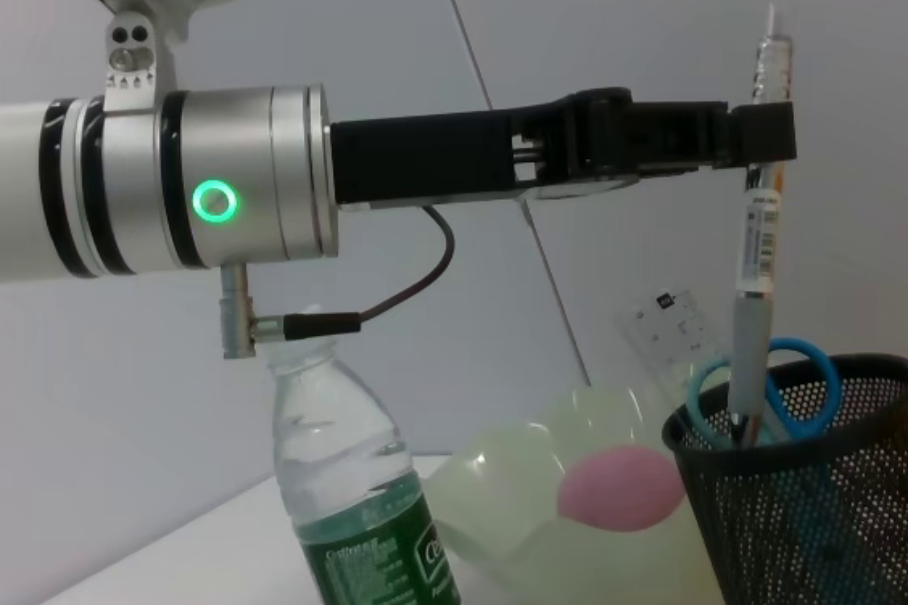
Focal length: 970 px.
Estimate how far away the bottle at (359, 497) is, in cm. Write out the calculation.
True span: about 5.7 cm
Opposite edges: (293, 520), (418, 477)
Span in the image = sqrt((418 - 293)^2 + (520 - 477)^2) = 132 px
Distance from the camera = focal length * true span / span in the image = 970 * 5.7 / 132 = 41.9 cm
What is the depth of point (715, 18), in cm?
51.0
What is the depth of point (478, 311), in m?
0.715
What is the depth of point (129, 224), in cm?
29.1
